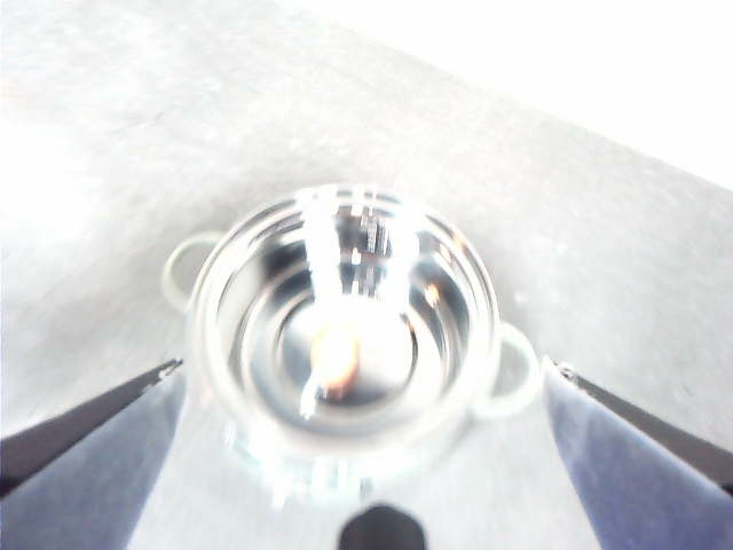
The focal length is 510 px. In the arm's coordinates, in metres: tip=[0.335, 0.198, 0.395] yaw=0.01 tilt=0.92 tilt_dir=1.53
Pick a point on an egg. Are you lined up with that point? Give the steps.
Egg: at (335, 354)
Spot straight below the gripper: (344, 524)
Error right in the image ≈ -0.016 m
Error up in the image ≈ 0.146 m
Image right, in the arm's axes = (cos(yaw), sin(yaw)) = (cos(0.01), sin(0.01)) = (1.000, 0.010)
Image up, in the arm's axes = (-sin(yaw), cos(yaw)) = (-0.010, 1.000)
Move = error right × image right + error up × image up = -0.016 × (1.000, 0.010) + 0.146 × (-0.010, 1.000) = (-0.017, 0.146) m
Target = tip + move = (0.335, 0.198) + (-0.017, 0.146) = (0.318, 0.344) m
Distance to move = √((-0.017)² + 0.146²) = 0.147 m
Lined up (within 0.02 m)? 0.147 ≥ 0.02, so no
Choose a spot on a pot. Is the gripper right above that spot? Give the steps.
Pot: at (206, 334)
Spot straight below the gripper: (344, 524)
Error right in the image ≈ -0.112 m
Error up in the image ≈ 0.117 m
Image right, in the arm's axes = (cos(yaw), sin(yaw)) = (cos(0.01), sin(0.01)) = (1.000, 0.010)
Image up, in the arm's axes = (-sin(yaw), cos(yaw)) = (-0.010, 1.000)
Move = error right × image right + error up × image up = -0.112 × (1.000, 0.010) + 0.117 × (-0.010, 1.000) = (-0.113, 0.116) m
Target = tip + move = (0.335, 0.198) + (-0.113, 0.116) = (0.222, 0.314) m
Distance to move = √((-0.113)² + 0.116²) = 0.162 m
Lined up (within 0.02 m)? 0.162 ≥ 0.02, so no
